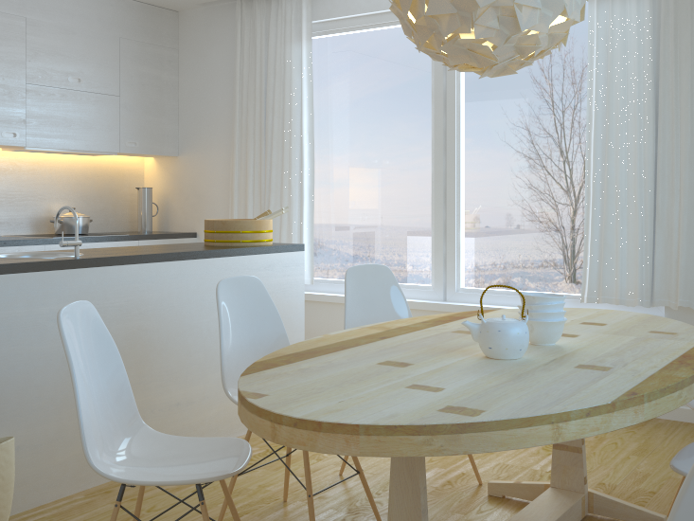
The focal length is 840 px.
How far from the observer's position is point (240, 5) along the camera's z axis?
609 centimetres

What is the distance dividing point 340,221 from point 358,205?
19cm

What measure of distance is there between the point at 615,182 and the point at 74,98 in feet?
11.9

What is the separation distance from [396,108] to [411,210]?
70 centimetres

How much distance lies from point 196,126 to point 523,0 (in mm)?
4432

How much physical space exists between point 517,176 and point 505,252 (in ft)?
1.56

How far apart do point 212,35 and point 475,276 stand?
2.78 meters

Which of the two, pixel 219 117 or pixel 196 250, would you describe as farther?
pixel 219 117

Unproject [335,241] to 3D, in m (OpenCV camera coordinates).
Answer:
(-0.08, -0.14, 5.93)

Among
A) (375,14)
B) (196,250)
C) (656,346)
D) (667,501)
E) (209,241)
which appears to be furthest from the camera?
(375,14)

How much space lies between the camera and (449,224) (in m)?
5.39

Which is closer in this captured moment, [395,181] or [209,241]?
[209,241]

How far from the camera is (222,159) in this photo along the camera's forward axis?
6.34 m

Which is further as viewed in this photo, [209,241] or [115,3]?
[115,3]

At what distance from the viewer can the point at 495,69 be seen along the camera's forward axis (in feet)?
8.61

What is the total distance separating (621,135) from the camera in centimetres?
461

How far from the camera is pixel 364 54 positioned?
571 cm

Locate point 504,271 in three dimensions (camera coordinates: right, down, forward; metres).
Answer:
(0.98, 0.06, 5.24)

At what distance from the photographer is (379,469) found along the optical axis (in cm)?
378

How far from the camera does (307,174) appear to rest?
5.85m

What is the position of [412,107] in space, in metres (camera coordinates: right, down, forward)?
(0.43, -1.02, 5.53)

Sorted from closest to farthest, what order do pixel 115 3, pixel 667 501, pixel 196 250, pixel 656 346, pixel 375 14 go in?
pixel 656 346 < pixel 667 501 < pixel 196 250 < pixel 375 14 < pixel 115 3

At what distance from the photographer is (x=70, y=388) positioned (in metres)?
3.40
